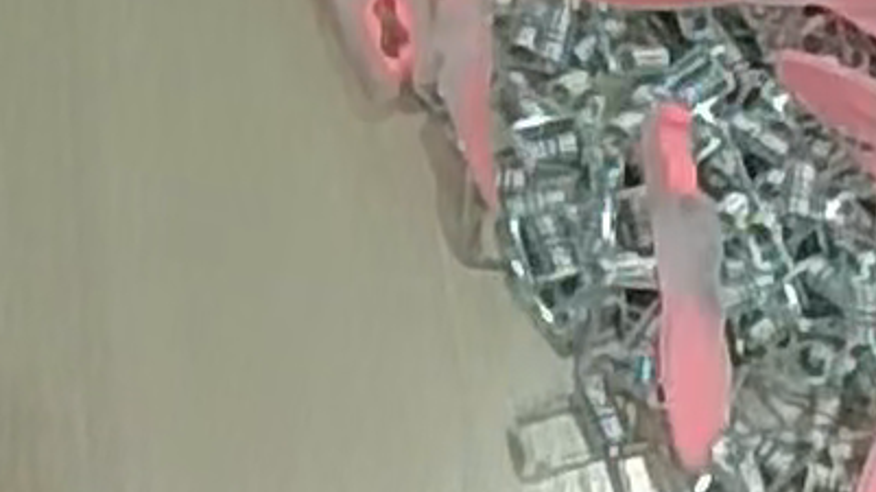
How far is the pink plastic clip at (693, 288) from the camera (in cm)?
33.0
